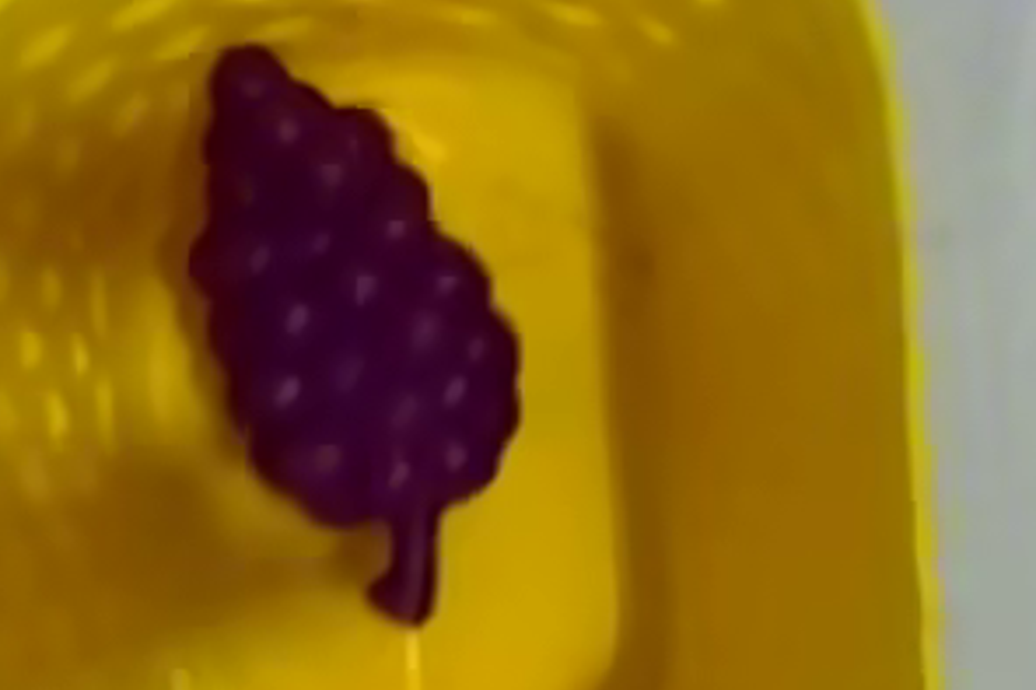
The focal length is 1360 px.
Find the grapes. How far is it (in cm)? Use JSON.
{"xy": [355, 334], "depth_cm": 29.2}
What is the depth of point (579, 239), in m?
0.346
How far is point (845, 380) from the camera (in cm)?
25.4
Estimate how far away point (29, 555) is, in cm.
29.0
